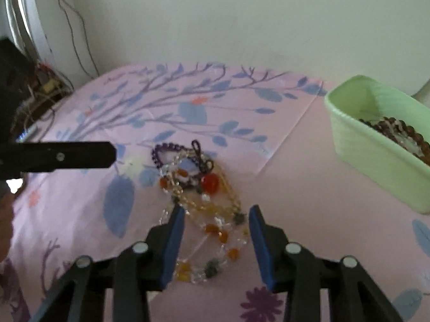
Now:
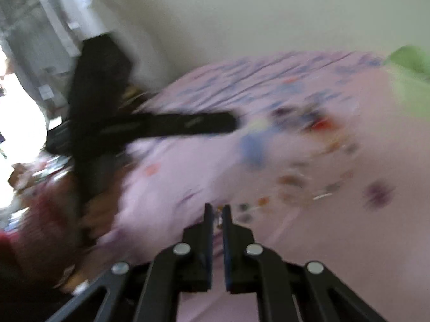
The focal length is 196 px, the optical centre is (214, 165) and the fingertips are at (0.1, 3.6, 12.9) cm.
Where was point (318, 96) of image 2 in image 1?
[225, 129]
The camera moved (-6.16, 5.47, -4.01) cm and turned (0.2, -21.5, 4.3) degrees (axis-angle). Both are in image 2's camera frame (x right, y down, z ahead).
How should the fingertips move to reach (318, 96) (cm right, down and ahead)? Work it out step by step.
In image 1: (225, 129)
Lens distortion: too large to triangulate
Depth by eye ≈ 23.9 cm
Right of the camera ≈ 14.7 cm
Down from the camera ≈ -9.8 cm
From the fingertips = (right, down, depth) − fingertips = (14.7, -9.8, 23.9) − (0.1, 3.6, 12.9) = (14.6, -13.4, 11.0) cm
Would closing now pinch that exact spot? no
